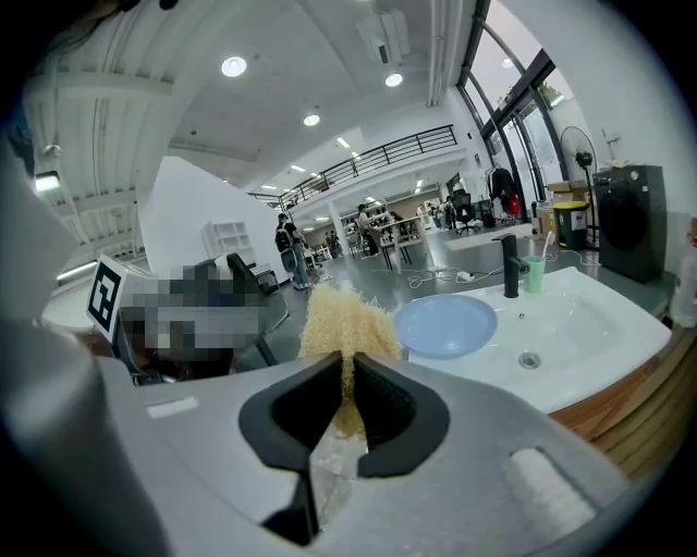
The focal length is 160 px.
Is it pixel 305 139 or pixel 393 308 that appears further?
pixel 305 139

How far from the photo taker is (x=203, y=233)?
8.398ft

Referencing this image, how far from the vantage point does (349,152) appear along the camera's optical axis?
5897 millimetres

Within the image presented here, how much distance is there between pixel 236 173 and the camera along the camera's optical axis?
590.7 centimetres

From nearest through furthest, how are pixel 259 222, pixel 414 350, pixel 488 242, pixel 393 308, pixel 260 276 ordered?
pixel 414 350 → pixel 393 308 → pixel 260 276 → pixel 488 242 → pixel 259 222

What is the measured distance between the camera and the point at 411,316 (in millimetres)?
427

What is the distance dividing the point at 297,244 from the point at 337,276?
1.05 m

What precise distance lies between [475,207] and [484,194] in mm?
617

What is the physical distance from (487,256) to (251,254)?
4.53 m

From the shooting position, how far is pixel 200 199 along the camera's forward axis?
2.54m

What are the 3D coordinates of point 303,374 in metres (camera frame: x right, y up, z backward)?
(-0.022, -0.052, -0.074)

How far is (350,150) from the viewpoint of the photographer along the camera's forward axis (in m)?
5.79

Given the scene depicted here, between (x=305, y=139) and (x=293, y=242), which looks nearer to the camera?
(x=293, y=242)

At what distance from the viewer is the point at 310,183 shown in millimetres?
6743

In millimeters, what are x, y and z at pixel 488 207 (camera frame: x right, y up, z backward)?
(4017, 1874, -3678)

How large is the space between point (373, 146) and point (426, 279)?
19.516ft

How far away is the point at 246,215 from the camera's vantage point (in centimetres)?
367.9

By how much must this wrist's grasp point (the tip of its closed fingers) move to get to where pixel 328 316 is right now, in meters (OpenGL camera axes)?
(-0.006, 0.023, -0.004)

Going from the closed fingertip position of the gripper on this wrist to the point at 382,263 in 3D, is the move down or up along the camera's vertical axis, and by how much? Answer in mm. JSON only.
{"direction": "up", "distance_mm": 229}

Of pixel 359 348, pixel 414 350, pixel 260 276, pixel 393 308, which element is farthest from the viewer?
pixel 260 276

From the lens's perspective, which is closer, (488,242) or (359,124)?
(488,242)

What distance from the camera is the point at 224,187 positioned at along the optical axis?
3.13m

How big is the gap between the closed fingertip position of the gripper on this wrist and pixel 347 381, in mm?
23

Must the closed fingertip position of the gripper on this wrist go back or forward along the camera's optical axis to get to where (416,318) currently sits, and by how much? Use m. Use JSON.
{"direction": "forward", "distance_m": 0.312}

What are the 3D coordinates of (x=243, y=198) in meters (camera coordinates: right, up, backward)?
(-2.721, 1.934, -3.658)

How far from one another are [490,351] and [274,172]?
858.1 cm

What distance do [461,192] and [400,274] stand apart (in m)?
3.04
